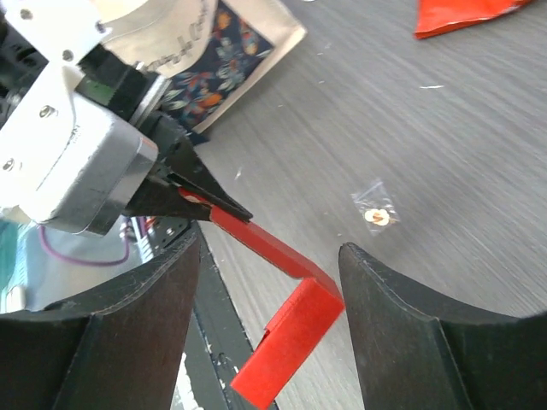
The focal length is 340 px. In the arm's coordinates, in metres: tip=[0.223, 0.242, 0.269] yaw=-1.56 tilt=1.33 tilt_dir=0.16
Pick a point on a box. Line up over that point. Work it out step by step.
Box: at (295, 329)
Going straight down, the gripper lands at: (324, 273)
Error right in the image ~ -0.016 m
Error up in the image ~ -0.032 m
Image right, in the arm's axes = (cos(yaw), sin(yaw)) = (cos(-1.56), sin(-1.56)) = (0.011, -1.000)
Image up, in the arm's axes = (-sin(yaw), cos(yaw)) = (1.000, 0.011)
Move = error right * image right + error up * image up = -0.016 * (0.011, -1.000) + (-0.032) * (1.000, 0.011) = (-0.032, 0.016) m
Goal = tip + move = (0.223, 0.242) + (-0.032, 0.016) = (0.191, 0.258) m
Distance to move = sqrt((-0.032)**2 + 0.016**2) = 0.036 m
Lined up already (within 0.02 m)? 0.036 >= 0.02, so no
